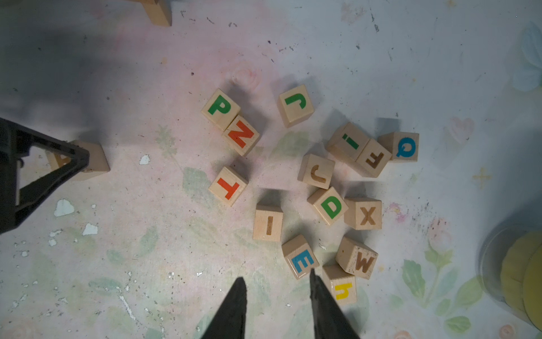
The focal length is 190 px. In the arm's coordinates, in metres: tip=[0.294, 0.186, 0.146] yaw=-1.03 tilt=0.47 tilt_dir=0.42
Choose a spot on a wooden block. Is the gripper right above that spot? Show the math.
Wooden block: at (298, 253)
Where the gripper would land: (267, 225)
Error right in the picture ≈ 0.032 m
Error up in the picture ≈ -0.028 m
Picture right, in the arm's axes = (cos(yaw), sin(yaw)) = (cos(-1.03), sin(-1.03)) = (0.515, -0.857)
Picture up, in the arm's axes = (-sin(yaw), cos(yaw)) = (0.857, 0.515)
Move = error right × picture right + error up × picture up = 0.032 × (0.515, -0.857) + (-0.028) × (0.857, 0.515) = (-0.008, -0.042) m
New position = tip + move = (0.294, 0.186) + (-0.008, -0.042) = (0.286, 0.144) m
Length of the move = √((-0.008)² + (-0.042)²) = 0.043 m
Lined up (within 0.02 m)? 0.043 ≥ 0.02, so no
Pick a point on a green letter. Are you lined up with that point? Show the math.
Green letter: at (215, 107)
Where the gripper would land: (267, 225)
Error right in the picture ≈ -0.054 m
Error up in the picture ≈ 0.113 m
Picture right, in the arm's axes = (cos(yaw), sin(yaw)) = (cos(-1.03), sin(-1.03)) = (0.515, -0.857)
Picture up, in the arm's axes = (-sin(yaw), cos(yaw)) = (0.857, 0.515)
Move = error right × picture right + error up × picture up = -0.054 × (0.515, -0.857) + 0.113 × (0.857, 0.515) = (0.069, 0.104) m
New position = tip + move = (0.294, 0.186) + (0.069, 0.104) = (0.363, 0.290) m
Length of the move = √(0.069² + 0.104²) = 0.125 m
Lined up (within 0.02 m)? 0.125 ≥ 0.02, so no
